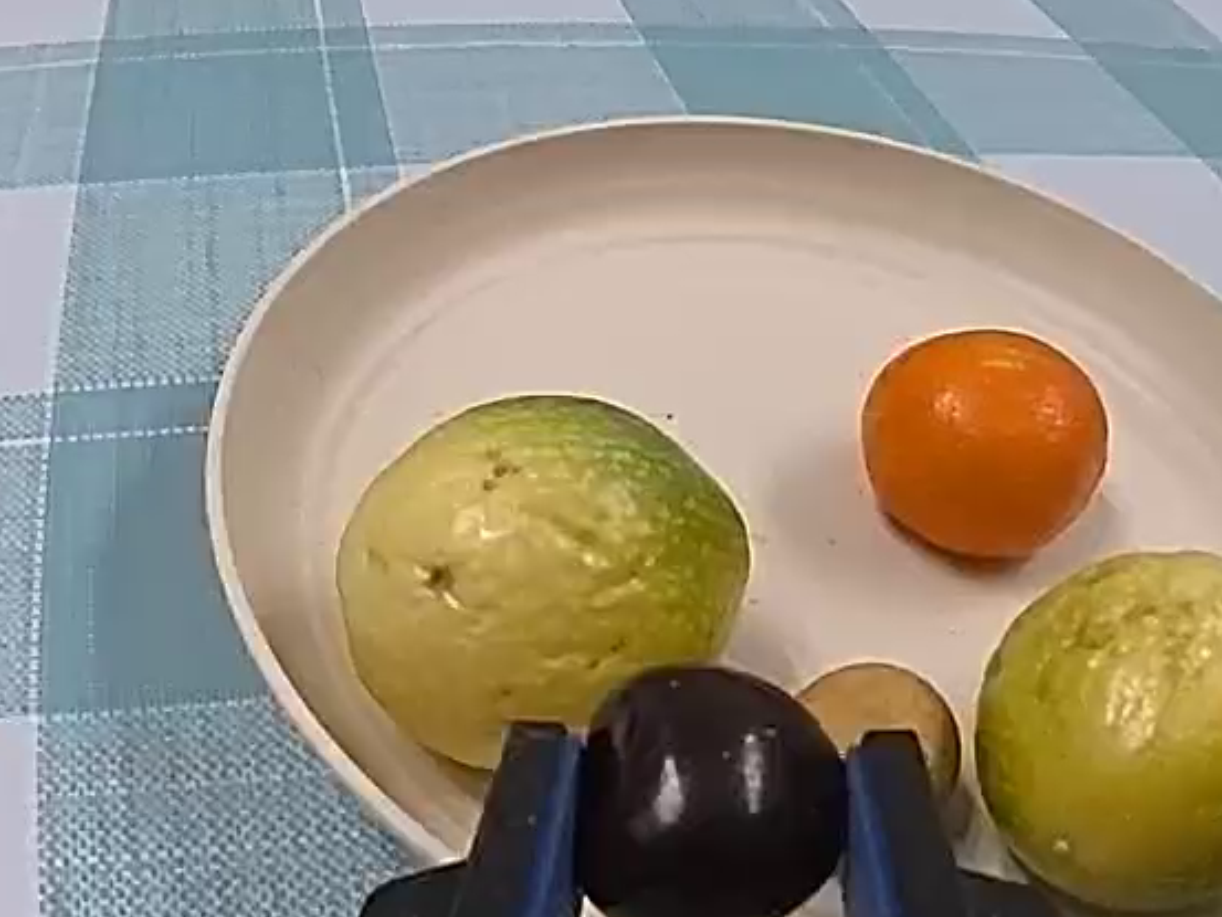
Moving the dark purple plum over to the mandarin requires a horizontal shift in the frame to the right.
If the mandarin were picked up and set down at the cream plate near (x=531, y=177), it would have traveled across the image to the left.
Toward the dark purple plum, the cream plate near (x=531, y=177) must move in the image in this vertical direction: down.
